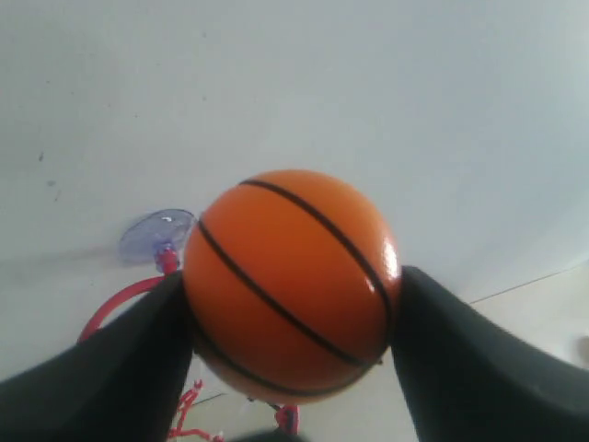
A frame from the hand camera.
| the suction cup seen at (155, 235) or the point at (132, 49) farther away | the suction cup seen at (155, 235) |
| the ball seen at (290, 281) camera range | 9.9 cm |
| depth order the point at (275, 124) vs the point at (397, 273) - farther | the point at (275, 124) |
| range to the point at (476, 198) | 46.4 cm |
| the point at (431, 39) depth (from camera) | 23.8 cm |
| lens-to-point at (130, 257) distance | 22.7 cm |
